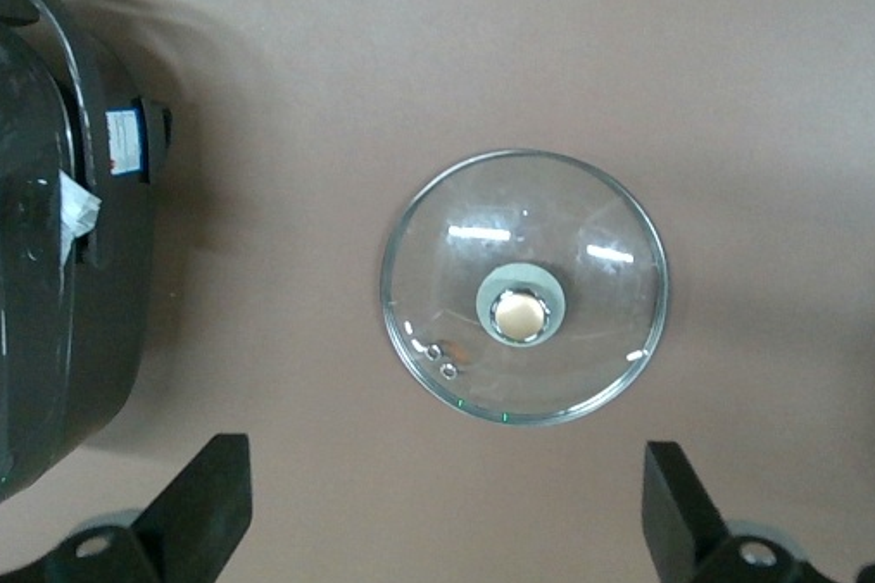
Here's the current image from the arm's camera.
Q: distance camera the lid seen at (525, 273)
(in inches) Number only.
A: 20.9
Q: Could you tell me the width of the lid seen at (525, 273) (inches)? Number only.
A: 9.5
